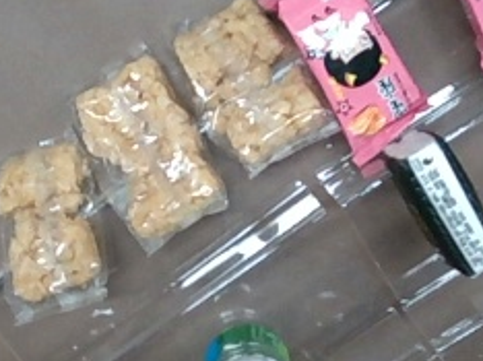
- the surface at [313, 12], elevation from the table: 66 millimetres
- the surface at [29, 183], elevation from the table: 29 millimetres
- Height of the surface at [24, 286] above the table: 52 millimetres
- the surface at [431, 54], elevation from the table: 0 millimetres
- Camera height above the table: 549 millimetres
